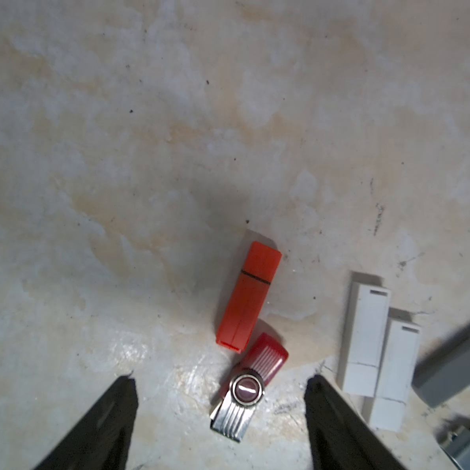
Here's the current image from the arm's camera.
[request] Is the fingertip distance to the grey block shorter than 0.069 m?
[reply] no
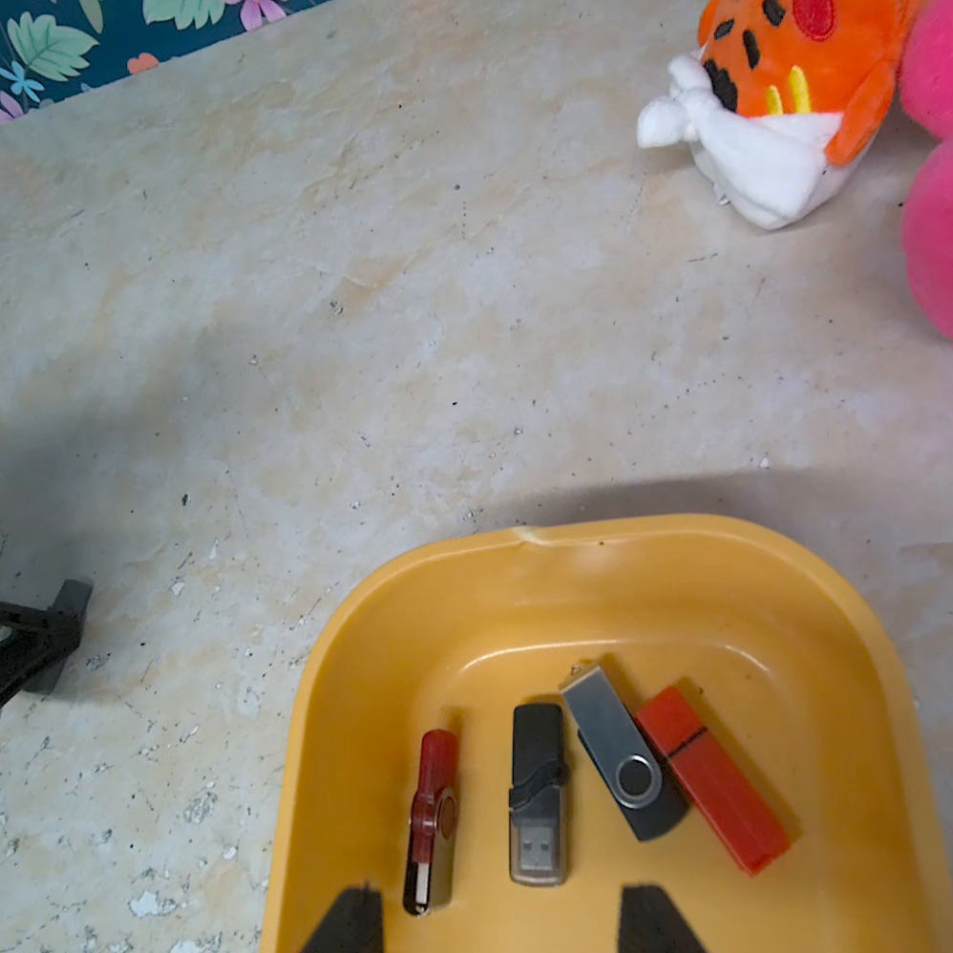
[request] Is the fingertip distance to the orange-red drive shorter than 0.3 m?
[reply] yes
